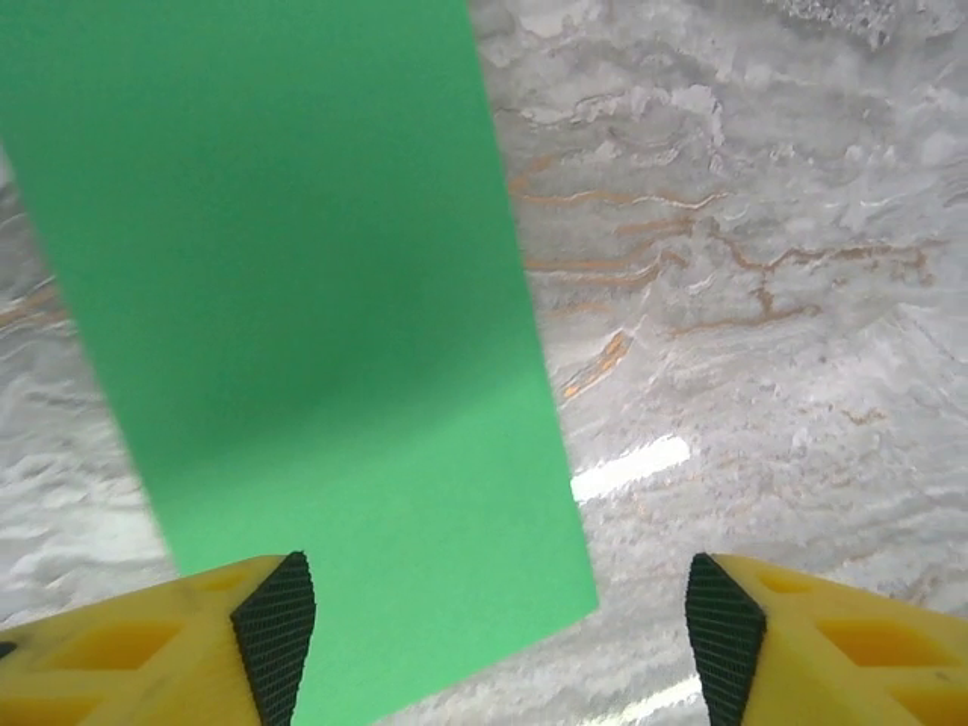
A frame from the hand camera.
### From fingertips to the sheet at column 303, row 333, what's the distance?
8.4 centimetres

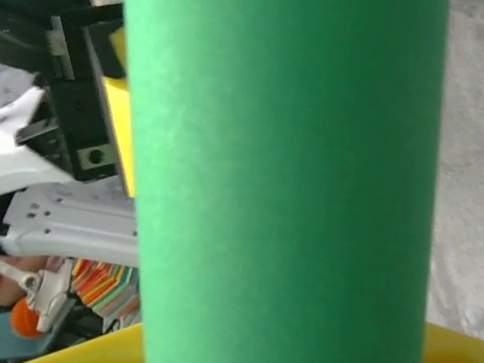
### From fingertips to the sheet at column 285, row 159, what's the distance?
5.7 centimetres

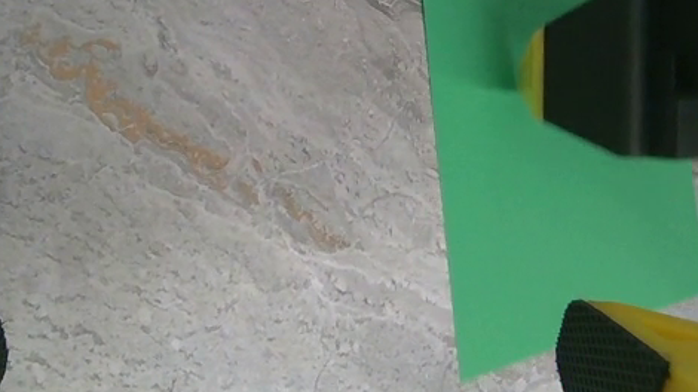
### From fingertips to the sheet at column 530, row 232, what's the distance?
19.5 centimetres

